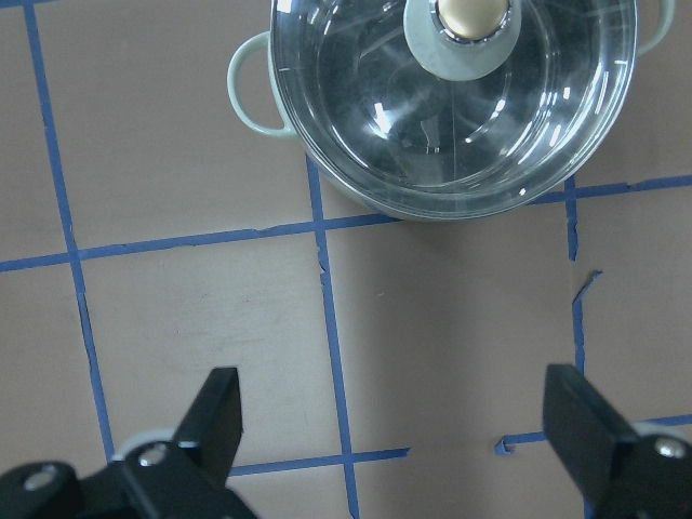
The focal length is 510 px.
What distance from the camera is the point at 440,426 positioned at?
503 mm

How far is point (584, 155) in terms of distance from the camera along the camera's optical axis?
33.2 centimetres

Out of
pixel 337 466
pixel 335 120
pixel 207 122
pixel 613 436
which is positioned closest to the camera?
pixel 613 436

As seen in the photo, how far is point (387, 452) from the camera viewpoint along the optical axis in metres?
0.507

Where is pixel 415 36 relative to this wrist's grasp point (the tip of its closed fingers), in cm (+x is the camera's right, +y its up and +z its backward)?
(2.4, 16.9, -13.8)

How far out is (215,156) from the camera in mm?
473

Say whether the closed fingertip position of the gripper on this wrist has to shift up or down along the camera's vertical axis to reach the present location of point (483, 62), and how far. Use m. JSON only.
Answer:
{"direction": "up", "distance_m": 0.151}

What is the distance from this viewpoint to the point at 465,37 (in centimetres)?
27.3

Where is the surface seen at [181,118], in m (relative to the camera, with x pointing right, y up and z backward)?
(-0.161, 0.129, -0.469)

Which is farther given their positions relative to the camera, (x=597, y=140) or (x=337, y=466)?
(x=337, y=466)

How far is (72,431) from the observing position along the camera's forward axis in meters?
0.506

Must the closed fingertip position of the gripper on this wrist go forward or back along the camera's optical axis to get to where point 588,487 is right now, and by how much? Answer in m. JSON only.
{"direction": "back", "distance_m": 0.043}

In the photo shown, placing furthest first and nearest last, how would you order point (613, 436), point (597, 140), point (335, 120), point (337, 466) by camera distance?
point (337, 466) → point (335, 120) → point (597, 140) → point (613, 436)

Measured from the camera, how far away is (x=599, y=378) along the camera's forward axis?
19.57 inches

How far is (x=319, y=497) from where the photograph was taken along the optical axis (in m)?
0.513

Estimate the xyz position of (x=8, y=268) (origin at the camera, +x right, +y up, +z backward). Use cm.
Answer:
(-33.4, -1.1, -48.5)

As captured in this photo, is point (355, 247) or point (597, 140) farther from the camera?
point (355, 247)

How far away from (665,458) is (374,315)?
397 millimetres

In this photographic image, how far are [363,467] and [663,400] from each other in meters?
0.305

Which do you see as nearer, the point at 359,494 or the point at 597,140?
the point at 597,140

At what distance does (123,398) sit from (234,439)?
1.394 feet

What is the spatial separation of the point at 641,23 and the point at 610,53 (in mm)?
169

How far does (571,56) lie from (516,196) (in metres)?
0.120

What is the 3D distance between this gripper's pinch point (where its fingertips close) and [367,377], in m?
0.348

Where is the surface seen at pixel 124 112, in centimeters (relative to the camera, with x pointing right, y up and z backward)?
(-21.3, 13.4, -46.8)

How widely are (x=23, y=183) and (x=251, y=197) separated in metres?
0.216

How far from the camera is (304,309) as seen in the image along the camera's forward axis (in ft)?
1.606
